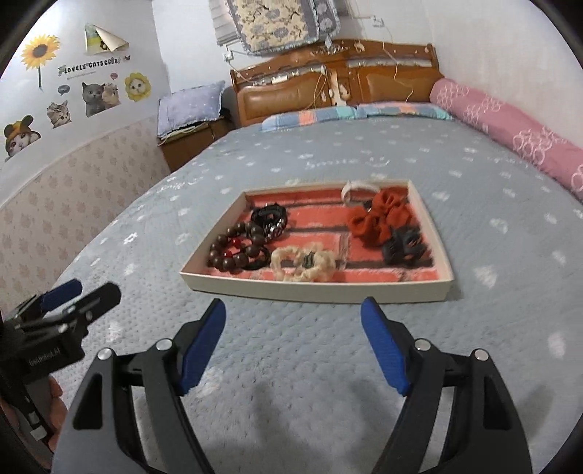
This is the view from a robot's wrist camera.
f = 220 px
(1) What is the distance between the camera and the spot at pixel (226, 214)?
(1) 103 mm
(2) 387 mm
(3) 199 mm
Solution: 2
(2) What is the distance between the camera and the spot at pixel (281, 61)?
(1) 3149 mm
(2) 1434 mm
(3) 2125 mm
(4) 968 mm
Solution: 2
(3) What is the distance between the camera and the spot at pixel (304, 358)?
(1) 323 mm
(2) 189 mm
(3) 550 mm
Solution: 2
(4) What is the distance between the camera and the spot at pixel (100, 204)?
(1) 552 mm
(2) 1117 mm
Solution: 2
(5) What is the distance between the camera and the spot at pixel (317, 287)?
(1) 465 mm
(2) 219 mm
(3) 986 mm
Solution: 2
